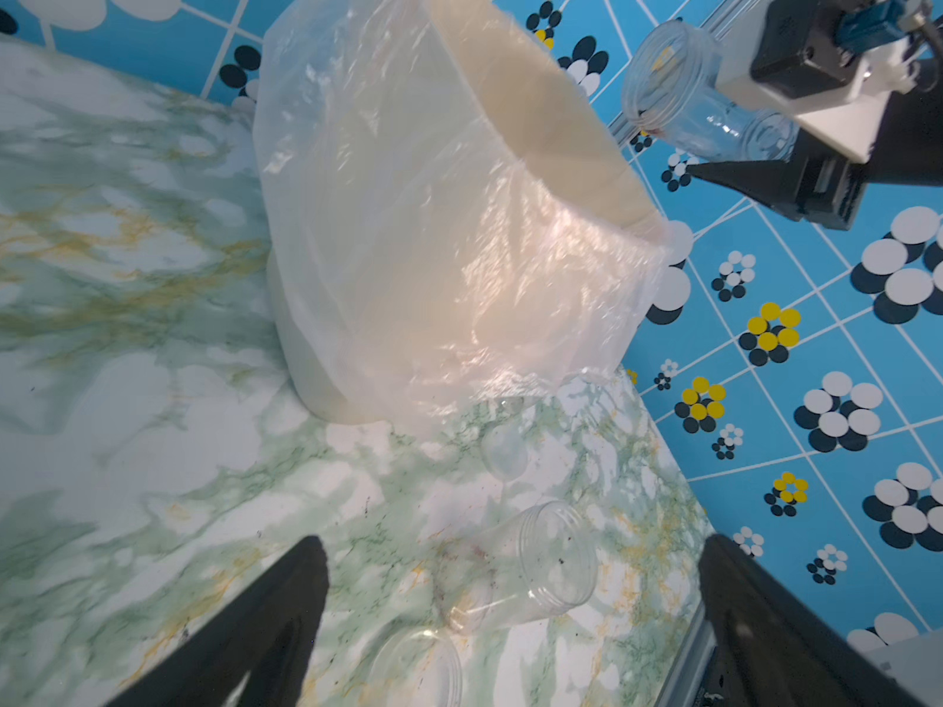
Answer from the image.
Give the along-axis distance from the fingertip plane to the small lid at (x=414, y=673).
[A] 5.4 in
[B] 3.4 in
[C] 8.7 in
[B]

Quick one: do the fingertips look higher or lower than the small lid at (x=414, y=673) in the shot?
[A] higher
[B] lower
[A]

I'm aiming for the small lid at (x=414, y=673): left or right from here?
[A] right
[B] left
[B]

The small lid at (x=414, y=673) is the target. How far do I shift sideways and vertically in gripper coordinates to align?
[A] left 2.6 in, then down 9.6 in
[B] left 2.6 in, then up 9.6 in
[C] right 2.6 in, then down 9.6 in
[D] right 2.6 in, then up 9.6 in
[A]

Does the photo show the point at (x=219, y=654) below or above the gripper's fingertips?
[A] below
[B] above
[A]

